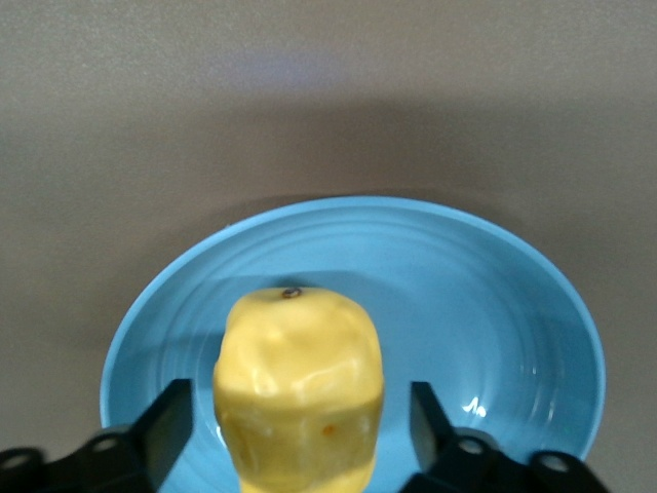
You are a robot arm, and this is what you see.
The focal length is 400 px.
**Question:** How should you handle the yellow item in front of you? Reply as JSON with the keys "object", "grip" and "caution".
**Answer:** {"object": "yellow apple-like fruit", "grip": "close both fingers gently on opposite sides", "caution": "its surface looks smooth and shiny, so it may slip, and squeezing hard could bruise it if it is real"}

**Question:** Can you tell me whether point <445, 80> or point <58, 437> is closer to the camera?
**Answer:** point <445, 80>

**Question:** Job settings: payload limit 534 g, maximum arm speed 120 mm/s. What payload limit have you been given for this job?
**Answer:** The payload limit for this job is 534 g.

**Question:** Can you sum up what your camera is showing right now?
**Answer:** A yellow, apple-like fruit sits on a round blue dish on a plain greyish-brown surface, with two black gripper fingers at the bottom of the view.

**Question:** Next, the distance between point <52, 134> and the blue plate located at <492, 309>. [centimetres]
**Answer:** 17.6 cm

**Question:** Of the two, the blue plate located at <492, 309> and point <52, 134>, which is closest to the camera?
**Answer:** point <52, 134>

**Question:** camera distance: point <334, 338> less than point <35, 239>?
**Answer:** yes

